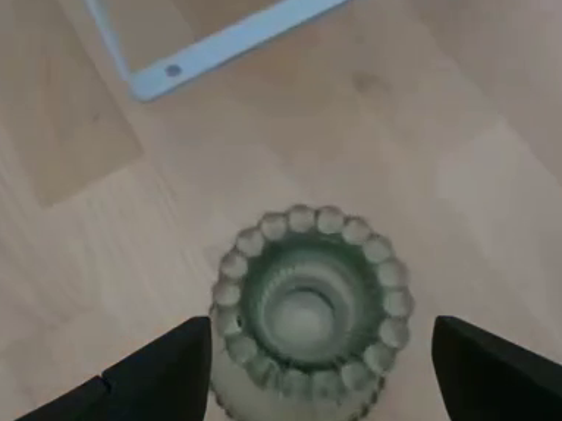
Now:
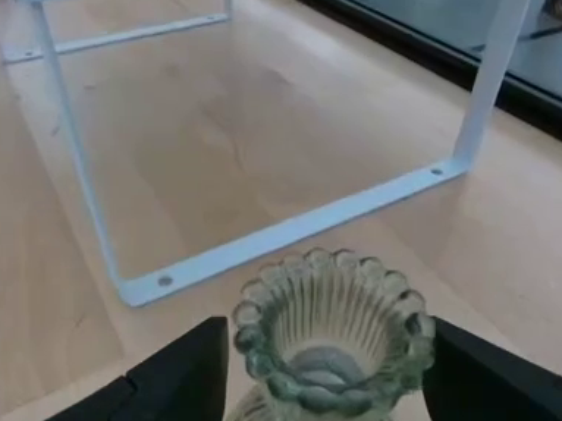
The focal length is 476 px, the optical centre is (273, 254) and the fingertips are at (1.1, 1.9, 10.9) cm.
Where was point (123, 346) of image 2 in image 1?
[142, 144]
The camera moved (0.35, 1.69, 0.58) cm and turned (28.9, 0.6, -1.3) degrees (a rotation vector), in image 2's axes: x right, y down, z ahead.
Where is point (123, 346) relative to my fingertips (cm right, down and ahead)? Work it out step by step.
Same point in image 1: (142, 144)
Lens distortion: small
Without the rotation = (142, 144) rotated by (-28.9, -0.6, 1.3) degrees = (135, 386)
Disparity in y = 386 - 346 = 40 px
Pixels from centre = 386 - 254 = 132 px
Depth = (focal length * move down - pixels from centre * move ahead) / disparity = (476 * 1.69 - 132 * 0.58) / 40 = (804.44 - 76.56) / 40 = 727.88 / 40 = 18.2 cm
Right of the camera = (x - centre x) * depth / focal length = (123 - 273) * 18.2 / 476 = -5.7 cm
Down from the camera = (y - centre y) * depth / focal length = (346 - 254) * 18.2 / 476 = 3.5 cm
From the fingertips = (right, down, depth) - fingertips = (-5.7, 3.5, 18.2) - (1.1, 1.9, 10.9) = (-6.8, 1.6, 7.3) cm
Between the fingers? no
